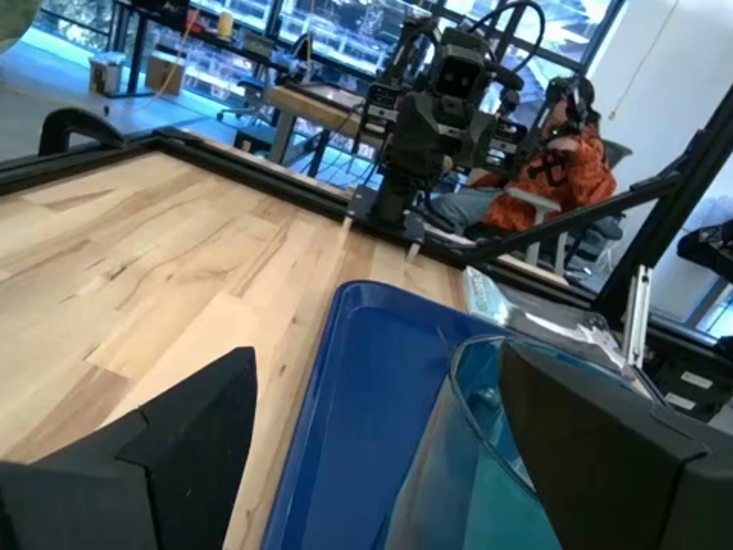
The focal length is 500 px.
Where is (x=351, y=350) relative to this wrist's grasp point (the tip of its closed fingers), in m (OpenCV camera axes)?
(-0.016, 0.047, 0.331)

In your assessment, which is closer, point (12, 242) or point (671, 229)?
point (12, 242)

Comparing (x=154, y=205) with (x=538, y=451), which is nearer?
(x=538, y=451)

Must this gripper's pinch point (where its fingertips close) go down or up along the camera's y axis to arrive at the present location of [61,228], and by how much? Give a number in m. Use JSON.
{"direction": "up", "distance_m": 0.063}

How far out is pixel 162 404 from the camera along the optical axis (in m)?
0.073

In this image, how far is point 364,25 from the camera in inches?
151.24

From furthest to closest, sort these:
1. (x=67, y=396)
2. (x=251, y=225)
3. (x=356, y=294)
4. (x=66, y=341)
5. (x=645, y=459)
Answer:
(x=251, y=225), (x=356, y=294), (x=66, y=341), (x=67, y=396), (x=645, y=459)

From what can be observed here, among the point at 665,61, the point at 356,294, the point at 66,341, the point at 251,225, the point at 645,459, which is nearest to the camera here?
the point at 645,459

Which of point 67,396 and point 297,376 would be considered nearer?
point 67,396

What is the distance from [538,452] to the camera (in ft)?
0.299

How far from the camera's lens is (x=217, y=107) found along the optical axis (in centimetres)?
412.0

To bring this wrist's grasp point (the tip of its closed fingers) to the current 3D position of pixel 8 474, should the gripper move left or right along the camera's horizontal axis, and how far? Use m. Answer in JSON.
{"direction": "left", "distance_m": 0.029}

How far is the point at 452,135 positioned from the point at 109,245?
374mm

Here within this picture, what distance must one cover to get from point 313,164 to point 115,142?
2233 millimetres

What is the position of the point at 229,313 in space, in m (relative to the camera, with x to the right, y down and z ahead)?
(-0.118, 0.033, 0.418)

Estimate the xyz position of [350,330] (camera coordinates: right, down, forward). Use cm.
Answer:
(-1.6, 5.3, 47.0)

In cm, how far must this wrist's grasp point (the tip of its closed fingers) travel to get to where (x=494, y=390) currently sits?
7.9

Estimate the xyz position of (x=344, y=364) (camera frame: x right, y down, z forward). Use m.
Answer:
(-0.019, 0.075, 0.416)

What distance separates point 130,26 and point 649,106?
4139 mm

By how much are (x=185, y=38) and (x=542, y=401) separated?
445.9 cm

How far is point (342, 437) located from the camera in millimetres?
336

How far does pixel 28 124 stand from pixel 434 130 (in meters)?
3.189

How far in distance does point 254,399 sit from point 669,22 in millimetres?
4695

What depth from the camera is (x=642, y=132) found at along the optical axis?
3.994 metres

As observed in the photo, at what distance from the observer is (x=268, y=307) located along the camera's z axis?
17.83 inches

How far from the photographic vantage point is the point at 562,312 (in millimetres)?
736

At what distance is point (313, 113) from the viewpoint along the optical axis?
1.978 m
